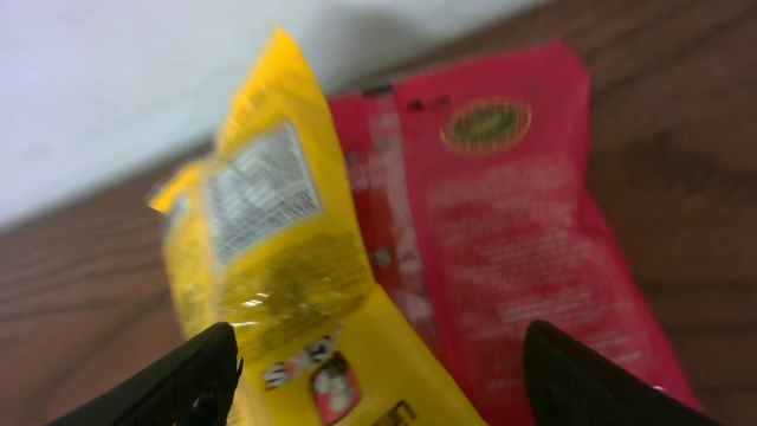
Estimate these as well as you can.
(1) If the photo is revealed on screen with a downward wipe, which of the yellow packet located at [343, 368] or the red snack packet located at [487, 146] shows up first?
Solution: The red snack packet
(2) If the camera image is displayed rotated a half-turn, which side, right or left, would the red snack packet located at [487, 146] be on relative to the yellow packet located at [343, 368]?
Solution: Left
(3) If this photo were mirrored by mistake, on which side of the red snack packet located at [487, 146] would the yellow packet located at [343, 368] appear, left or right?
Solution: Right
